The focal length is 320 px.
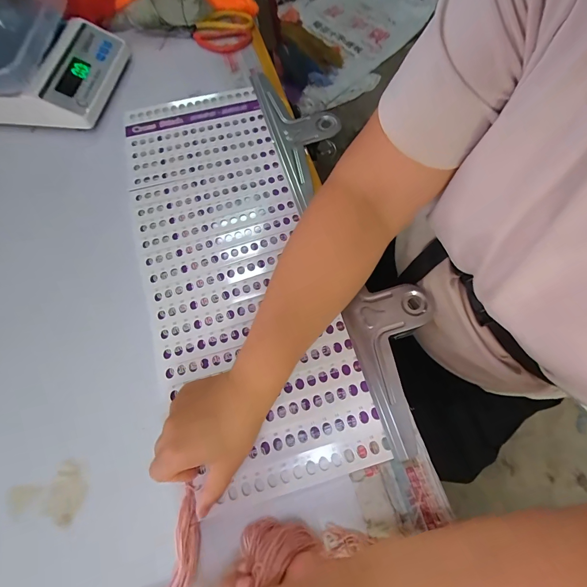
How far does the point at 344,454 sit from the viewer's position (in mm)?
331

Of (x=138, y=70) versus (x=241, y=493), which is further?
(x=138, y=70)

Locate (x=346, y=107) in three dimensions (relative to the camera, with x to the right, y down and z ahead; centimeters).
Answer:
(21.4, -74.8, 130.1)

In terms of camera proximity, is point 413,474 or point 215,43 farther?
point 215,43

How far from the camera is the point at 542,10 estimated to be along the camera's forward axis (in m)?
0.168

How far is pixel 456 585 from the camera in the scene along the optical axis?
0.224m

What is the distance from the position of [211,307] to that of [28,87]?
1.383 feet

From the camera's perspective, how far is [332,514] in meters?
0.315

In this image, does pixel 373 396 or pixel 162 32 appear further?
pixel 162 32

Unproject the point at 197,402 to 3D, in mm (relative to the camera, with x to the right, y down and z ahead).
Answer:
(-87, 99, 292)

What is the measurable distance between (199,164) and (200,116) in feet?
0.326

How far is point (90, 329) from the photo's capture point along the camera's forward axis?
0.577 meters

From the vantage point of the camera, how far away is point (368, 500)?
1.041 feet

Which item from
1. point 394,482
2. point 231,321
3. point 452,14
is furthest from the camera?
point 231,321

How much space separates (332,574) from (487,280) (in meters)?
0.267

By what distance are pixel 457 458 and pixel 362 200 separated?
15.23 inches

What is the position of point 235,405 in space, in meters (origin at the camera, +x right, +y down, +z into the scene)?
(-0.052, 0.101, 0.292)

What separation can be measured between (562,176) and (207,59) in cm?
66.8

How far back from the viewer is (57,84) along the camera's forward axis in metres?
0.488

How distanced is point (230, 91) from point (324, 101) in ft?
3.026

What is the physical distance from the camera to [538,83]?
0.182 meters

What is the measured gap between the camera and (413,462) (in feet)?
1.067

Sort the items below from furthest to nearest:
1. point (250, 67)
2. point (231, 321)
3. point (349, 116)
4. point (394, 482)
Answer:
point (349, 116)
point (250, 67)
point (231, 321)
point (394, 482)
